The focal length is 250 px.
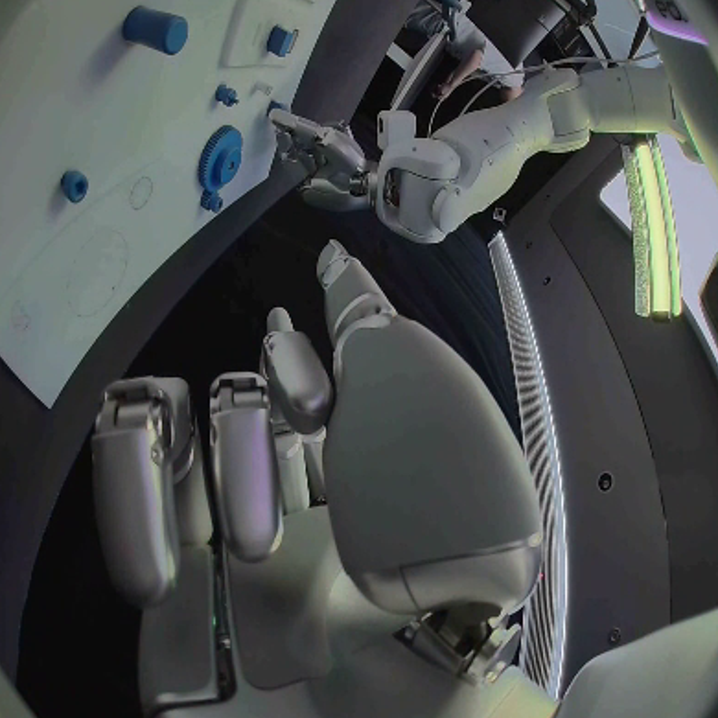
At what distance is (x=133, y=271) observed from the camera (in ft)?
0.55

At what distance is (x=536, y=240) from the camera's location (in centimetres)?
197.4

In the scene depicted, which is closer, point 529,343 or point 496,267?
point 529,343

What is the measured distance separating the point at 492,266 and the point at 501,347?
3.852 ft

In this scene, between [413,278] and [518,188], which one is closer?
[413,278]

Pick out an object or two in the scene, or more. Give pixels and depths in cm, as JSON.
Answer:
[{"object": "blue gear", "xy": [221, 159], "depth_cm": 19.2}]

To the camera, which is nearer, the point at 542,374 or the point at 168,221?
the point at 168,221

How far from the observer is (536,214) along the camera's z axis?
6.865 ft

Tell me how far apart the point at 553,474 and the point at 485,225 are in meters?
2.35

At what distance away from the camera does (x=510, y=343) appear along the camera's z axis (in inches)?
71.02

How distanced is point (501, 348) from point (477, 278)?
1.757 ft

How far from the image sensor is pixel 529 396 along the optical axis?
145.9 cm

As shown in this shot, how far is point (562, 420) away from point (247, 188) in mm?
1732

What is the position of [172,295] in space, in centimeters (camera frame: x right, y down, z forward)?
(-25.1, -6.9, 27.2)

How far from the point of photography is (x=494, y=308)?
185.9cm

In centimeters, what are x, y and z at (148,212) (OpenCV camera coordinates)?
(-18.1, -10.2, 15.2)

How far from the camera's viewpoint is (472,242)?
2.30m

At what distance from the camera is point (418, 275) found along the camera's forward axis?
48.97 inches
